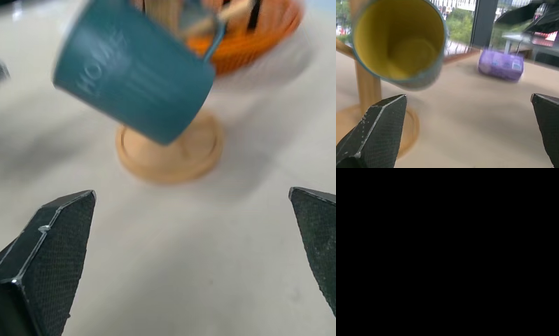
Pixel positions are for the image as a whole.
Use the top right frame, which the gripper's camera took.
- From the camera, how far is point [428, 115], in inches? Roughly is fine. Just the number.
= 10
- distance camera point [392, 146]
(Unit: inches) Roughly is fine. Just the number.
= 3
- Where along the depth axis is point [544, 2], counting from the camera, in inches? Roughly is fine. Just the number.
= 10
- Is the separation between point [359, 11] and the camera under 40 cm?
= Yep.
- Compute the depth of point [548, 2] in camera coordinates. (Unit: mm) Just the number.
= 243
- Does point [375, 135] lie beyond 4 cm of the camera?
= Yep.
